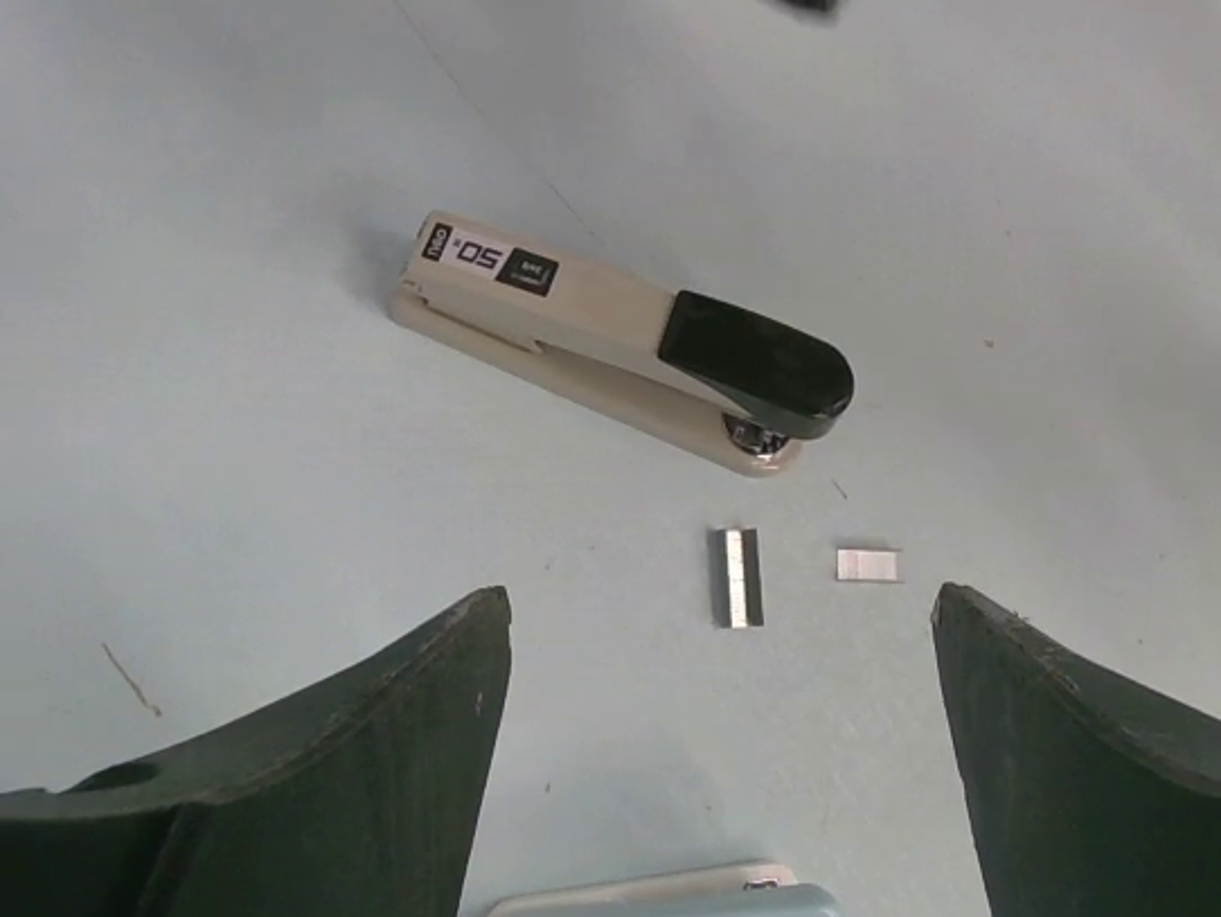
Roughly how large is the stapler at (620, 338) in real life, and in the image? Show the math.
True size ≈ 14.0 cm
Edges: (414, 249), (830, 428)
Size in the image = √((830 - 414)² + (428 - 249)²) = 453 px
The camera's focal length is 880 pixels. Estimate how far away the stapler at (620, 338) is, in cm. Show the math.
Depth = focal length × true size / size in the image = 880 × 14.0 / 453 = 27.2 cm
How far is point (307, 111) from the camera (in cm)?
29.2
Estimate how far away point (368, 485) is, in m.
0.280
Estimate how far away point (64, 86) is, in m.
0.265
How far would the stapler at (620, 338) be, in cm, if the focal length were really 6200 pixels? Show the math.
Depth = focal length × true size / size in the image = 6200 × 14.0 / 453 = 191.6 cm
